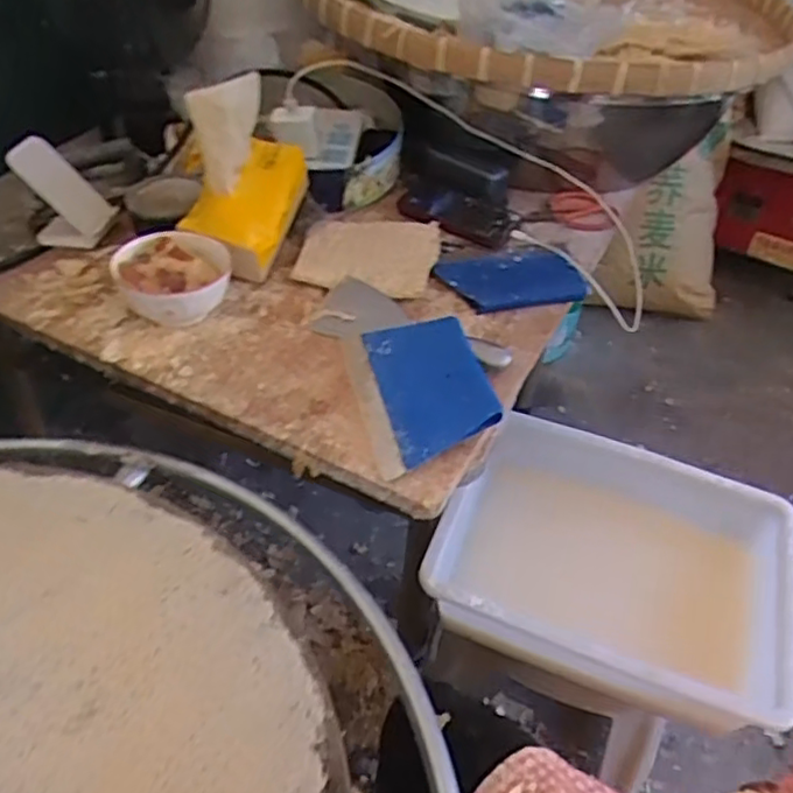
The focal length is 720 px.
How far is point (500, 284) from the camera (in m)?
0.86
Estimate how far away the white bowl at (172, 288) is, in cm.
76.7
